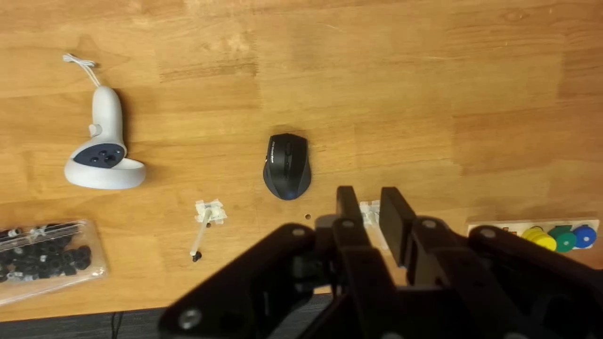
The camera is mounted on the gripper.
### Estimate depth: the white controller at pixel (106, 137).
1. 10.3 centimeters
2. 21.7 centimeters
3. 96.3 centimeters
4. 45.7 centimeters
4.

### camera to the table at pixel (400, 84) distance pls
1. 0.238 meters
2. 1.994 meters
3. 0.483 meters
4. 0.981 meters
3.

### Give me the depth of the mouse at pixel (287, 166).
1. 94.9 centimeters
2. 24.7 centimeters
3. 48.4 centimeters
3.

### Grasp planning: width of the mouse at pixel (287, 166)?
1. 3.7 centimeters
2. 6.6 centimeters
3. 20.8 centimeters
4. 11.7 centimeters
2.

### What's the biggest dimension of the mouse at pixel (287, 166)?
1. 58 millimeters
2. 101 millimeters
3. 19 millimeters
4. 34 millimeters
2.

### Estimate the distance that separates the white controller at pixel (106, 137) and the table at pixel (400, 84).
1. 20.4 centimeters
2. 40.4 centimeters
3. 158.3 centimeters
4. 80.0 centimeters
2.

